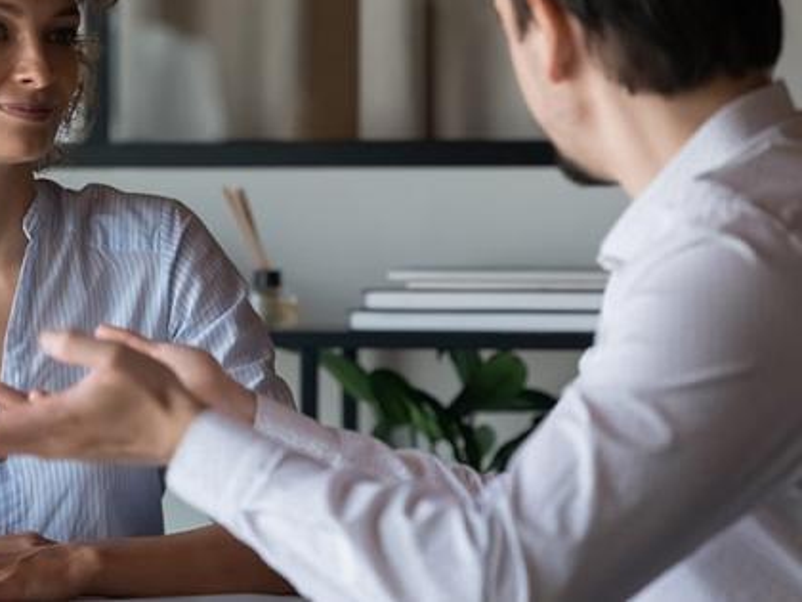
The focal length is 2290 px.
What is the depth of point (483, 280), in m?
3.961
